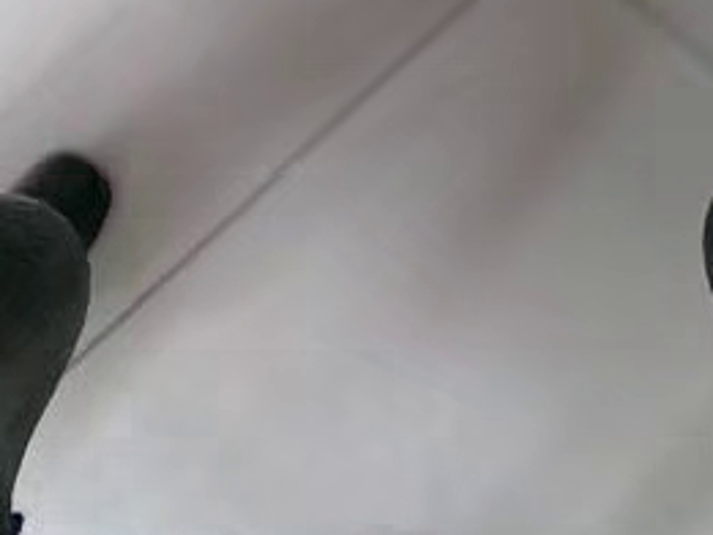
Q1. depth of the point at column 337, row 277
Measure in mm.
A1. 681 millimetres.

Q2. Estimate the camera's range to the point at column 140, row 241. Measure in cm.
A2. 68.9 centimetres.

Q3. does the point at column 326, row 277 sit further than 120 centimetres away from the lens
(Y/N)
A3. N.

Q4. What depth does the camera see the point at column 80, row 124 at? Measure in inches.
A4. 28.2 inches.

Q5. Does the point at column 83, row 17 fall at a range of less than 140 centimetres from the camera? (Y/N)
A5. Y.

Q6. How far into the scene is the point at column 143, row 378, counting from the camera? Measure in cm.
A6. 66.9 centimetres.

